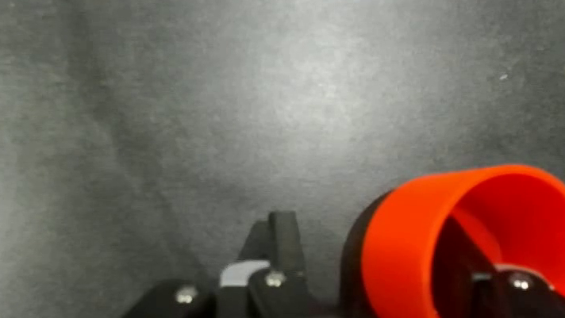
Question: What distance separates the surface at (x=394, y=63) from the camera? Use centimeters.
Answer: 18.5

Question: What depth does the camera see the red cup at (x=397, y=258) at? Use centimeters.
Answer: 15.3

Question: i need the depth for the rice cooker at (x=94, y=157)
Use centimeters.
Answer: No rice cooker visible.

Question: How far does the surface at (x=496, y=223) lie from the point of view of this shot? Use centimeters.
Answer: 18.0

